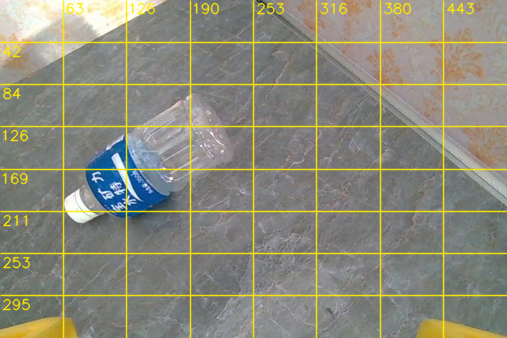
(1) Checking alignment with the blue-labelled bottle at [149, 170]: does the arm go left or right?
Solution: left
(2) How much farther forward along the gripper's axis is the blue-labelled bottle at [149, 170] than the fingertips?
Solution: 19.9 cm
